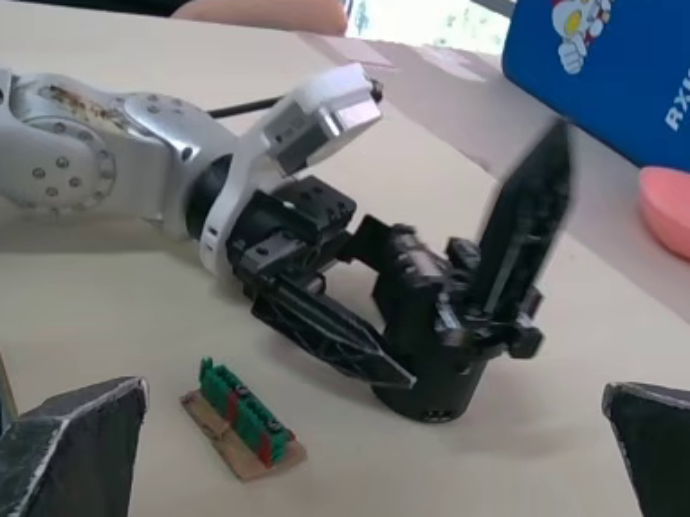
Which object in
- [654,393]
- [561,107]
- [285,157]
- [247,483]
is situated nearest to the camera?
[654,393]

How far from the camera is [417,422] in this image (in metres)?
0.30

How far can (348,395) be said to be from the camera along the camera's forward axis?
1.002 ft

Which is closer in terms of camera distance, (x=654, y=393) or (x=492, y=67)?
(x=654, y=393)

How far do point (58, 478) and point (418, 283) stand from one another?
230 mm

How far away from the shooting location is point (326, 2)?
1.18 metres

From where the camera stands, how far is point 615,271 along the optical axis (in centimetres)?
49.4

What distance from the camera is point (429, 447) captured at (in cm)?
28.9

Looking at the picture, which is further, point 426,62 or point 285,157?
point 426,62

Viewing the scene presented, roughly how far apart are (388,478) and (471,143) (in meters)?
0.44

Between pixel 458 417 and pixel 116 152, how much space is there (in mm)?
201

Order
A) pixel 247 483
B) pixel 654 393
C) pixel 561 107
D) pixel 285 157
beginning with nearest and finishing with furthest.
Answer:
pixel 654 393, pixel 247 483, pixel 285 157, pixel 561 107

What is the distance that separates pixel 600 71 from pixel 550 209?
0.57m

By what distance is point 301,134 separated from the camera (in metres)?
0.31

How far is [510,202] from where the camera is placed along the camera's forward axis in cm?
25.5

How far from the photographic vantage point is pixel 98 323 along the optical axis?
0.31 metres

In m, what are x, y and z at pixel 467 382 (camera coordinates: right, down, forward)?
(0.052, 0.053, 0.296)

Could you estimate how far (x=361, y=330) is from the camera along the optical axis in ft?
0.99

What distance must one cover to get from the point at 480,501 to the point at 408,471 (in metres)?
0.03

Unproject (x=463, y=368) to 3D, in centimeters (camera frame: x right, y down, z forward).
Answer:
(4.9, 4.5, 29.0)

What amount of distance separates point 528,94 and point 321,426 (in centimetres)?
66.2

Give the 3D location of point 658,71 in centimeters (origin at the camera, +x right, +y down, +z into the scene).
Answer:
(30.2, -17.9, 70.0)
